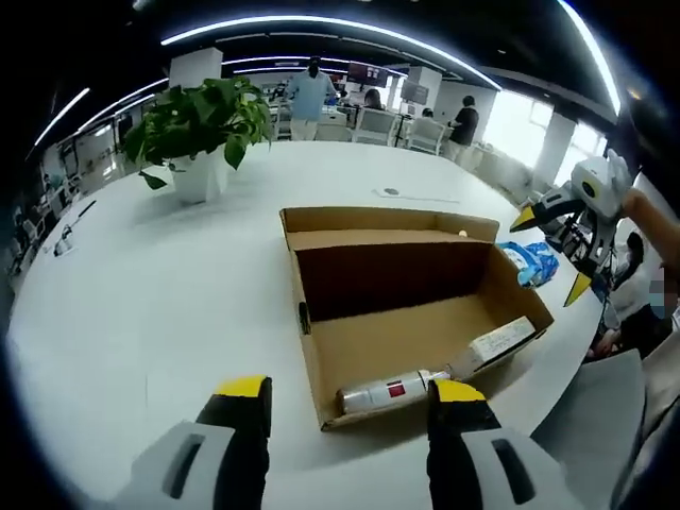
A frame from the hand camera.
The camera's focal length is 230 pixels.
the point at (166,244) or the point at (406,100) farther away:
the point at (406,100)
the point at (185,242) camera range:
32 centimetres
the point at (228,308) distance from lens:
25 centimetres
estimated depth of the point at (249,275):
29 centimetres
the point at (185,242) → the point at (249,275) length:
17 centimetres
